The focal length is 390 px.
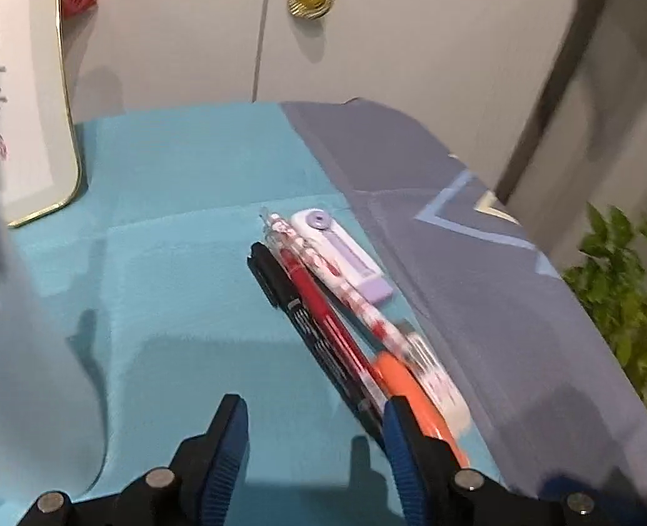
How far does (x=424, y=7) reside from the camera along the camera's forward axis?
0.47 metres

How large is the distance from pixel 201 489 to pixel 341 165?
10.83 inches

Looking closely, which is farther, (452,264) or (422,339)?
(452,264)

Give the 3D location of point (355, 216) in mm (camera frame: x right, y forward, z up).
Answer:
(22, 260, 32)

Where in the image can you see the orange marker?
[414, 395]

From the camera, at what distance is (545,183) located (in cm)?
73.6

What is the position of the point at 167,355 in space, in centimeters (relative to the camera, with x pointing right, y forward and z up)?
(-7.3, 16.5, -4.2)

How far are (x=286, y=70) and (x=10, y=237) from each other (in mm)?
518

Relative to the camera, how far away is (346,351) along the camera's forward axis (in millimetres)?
173

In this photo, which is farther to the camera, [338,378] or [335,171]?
[335,171]

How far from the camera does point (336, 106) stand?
404 millimetres

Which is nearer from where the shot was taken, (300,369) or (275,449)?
(275,449)

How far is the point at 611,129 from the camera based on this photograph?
0.56 meters

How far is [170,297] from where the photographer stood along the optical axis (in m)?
0.19

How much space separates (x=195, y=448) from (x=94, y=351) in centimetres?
10.9

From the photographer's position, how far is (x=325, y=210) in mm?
259

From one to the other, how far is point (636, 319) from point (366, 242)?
1.536ft

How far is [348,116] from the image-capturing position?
0.39m
